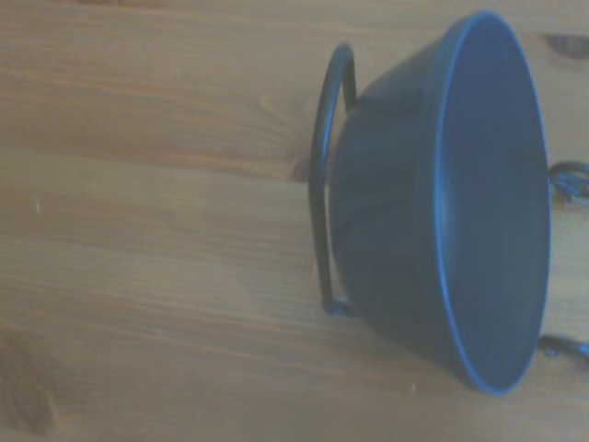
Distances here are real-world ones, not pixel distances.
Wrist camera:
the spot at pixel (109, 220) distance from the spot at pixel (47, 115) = 74 millimeters
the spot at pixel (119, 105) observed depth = 312 millimeters
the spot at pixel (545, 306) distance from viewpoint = 260 millimeters
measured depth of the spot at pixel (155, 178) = 298 millimeters
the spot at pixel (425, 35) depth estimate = 300 millimeters
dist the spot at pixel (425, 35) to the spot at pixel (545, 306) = 150 millimeters
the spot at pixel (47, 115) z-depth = 315 millimeters
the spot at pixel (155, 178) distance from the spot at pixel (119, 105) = 49 millimeters
